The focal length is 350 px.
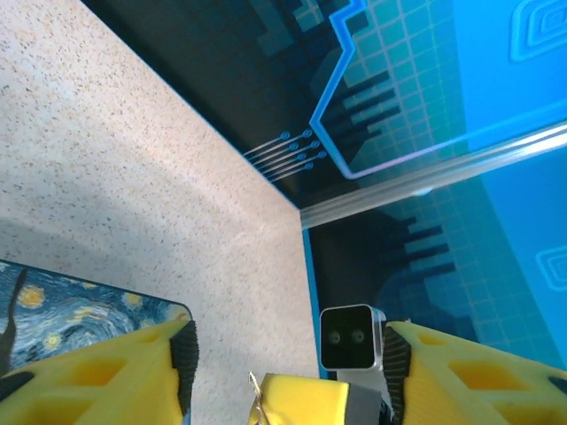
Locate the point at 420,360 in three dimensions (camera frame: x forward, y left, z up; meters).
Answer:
(0.069, -0.028, -0.030)

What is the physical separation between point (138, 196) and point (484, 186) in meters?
0.70

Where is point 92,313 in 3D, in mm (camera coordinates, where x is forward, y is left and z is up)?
(217, 121, -65)

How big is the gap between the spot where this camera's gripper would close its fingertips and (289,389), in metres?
0.07

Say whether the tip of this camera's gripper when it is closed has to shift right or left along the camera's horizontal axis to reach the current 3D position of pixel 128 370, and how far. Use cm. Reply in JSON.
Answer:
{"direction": "left", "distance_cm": 3.1}

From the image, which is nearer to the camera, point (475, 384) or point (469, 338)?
point (475, 384)

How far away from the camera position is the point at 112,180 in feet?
1.19

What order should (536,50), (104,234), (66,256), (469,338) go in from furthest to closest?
(469,338) > (536,50) > (104,234) > (66,256)

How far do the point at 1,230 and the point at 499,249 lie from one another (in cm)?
77.0

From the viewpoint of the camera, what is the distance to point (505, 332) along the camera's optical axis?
617mm

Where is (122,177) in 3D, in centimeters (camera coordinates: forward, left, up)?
(37.7, 17.7, 3.8)

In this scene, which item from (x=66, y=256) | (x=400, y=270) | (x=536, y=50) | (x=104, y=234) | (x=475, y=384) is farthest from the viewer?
(x=400, y=270)

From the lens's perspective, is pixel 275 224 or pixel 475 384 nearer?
pixel 475 384

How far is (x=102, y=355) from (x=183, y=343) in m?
0.02

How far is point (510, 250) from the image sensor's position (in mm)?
669

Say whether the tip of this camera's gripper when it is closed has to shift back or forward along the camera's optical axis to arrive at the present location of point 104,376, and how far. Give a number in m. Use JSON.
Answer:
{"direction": "back", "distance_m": 0.021}

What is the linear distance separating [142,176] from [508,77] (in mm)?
619

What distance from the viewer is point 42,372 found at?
6.4 centimetres

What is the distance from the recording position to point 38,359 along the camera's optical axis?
0.599ft

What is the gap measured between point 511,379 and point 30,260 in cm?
31.2

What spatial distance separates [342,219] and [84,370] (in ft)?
2.72

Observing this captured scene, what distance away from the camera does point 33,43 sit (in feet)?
1.07

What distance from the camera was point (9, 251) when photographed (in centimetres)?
25.4

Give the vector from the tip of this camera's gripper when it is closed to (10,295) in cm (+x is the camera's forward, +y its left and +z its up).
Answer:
(8.7, 14.5, -1.0)

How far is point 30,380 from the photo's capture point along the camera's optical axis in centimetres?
6.1

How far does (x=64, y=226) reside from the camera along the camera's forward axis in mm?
298

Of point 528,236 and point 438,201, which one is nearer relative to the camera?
point 528,236
